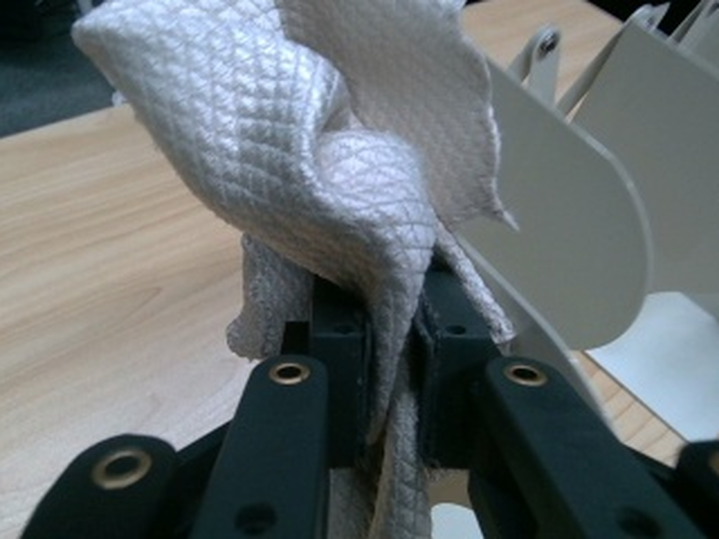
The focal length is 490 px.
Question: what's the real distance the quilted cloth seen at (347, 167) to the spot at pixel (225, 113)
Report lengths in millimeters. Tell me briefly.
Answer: Estimated: 21mm.

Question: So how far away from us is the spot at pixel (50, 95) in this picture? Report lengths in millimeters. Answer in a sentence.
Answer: The spot at pixel (50, 95) sits about 1296mm away.

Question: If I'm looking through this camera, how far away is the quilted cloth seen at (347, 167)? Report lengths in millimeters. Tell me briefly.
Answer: About 78mm from the camera.

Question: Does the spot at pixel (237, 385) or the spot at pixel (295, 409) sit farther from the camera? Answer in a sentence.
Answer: That's the spot at pixel (237, 385).

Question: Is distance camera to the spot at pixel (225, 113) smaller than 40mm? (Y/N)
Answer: N.

